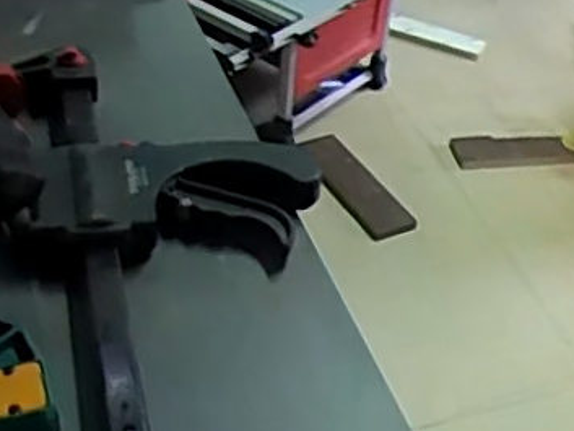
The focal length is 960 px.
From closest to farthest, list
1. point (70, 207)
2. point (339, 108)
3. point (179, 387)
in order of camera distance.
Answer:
point (179, 387)
point (70, 207)
point (339, 108)

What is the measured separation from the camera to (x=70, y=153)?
542 mm

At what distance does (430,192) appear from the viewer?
186.0 centimetres

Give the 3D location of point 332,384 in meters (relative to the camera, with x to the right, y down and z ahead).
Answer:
(0.022, 0.082, 0.467)

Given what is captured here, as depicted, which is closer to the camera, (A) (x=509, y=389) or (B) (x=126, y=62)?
(B) (x=126, y=62)

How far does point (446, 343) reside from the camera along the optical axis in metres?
1.517

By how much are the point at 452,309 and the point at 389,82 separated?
731mm

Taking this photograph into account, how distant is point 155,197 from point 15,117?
142 millimetres

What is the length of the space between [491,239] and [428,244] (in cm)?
13.2

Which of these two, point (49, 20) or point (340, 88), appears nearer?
point (49, 20)

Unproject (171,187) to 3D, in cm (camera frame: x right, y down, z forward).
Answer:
(-6.5, -1.6, 54.7)

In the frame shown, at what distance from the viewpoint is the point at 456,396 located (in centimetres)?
147.6

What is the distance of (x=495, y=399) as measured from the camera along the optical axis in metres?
1.488

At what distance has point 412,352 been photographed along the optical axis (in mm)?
1499

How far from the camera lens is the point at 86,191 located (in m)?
0.514

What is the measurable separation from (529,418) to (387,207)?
0.509 metres

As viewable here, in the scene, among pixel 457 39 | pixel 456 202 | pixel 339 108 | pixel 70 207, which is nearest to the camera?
pixel 70 207

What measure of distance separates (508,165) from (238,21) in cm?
66.1

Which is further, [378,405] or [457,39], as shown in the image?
[457,39]

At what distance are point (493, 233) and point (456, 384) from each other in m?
0.392

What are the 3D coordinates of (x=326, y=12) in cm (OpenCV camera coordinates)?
(7.3, -37.7, 178.8)

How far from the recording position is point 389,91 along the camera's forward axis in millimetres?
2121

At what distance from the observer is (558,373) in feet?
5.015
